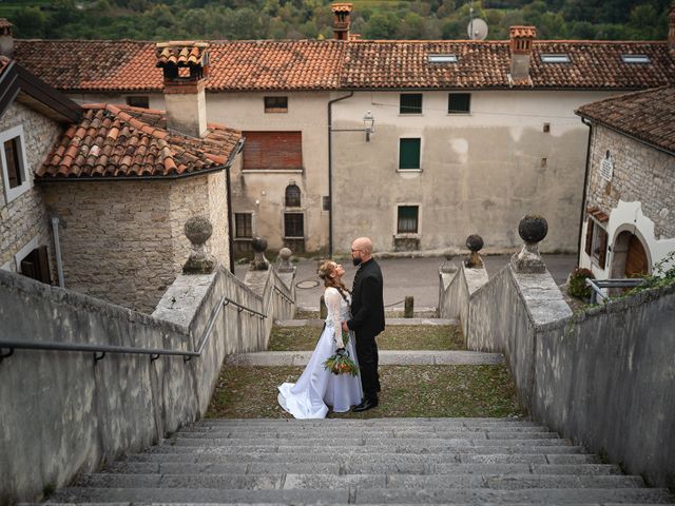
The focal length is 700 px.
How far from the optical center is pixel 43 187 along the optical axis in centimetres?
1124

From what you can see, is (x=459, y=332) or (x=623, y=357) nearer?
(x=623, y=357)

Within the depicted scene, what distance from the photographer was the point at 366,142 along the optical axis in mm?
24938

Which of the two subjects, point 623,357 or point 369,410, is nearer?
point 623,357

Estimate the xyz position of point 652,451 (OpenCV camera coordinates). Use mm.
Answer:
(1806, 1141, 4023)

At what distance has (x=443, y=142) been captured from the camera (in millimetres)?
24906

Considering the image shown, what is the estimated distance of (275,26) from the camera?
4616cm

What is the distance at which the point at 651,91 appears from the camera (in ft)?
55.9

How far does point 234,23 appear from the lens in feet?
147

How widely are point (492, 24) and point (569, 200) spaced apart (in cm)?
2780

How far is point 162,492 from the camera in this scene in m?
3.90

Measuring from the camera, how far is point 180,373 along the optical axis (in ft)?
21.1

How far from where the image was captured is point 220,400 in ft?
25.7

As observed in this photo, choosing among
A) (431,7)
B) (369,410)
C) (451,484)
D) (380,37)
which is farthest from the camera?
(431,7)

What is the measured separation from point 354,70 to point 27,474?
72.6ft

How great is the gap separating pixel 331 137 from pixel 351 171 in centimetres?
143

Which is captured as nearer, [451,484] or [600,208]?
[451,484]

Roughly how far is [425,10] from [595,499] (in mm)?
54853

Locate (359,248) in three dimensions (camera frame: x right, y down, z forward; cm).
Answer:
(22, -5, 700)

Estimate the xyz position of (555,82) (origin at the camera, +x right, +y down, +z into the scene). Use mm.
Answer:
(7323, -5727, 23578)

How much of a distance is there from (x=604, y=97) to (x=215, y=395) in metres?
20.3

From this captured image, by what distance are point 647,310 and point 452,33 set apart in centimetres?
4319

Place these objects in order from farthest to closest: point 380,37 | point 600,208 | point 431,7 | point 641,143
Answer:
point 431,7 → point 380,37 → point 600,208 → point 641,143
